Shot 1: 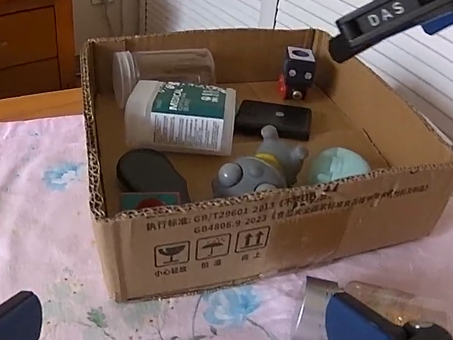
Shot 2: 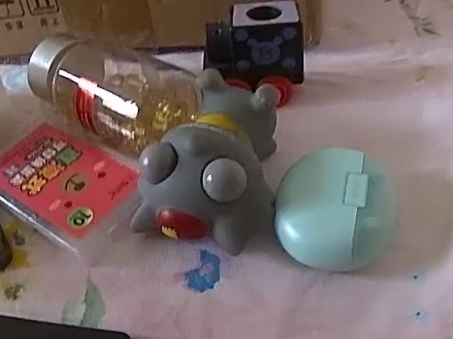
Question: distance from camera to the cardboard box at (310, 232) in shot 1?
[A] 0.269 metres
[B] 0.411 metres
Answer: A

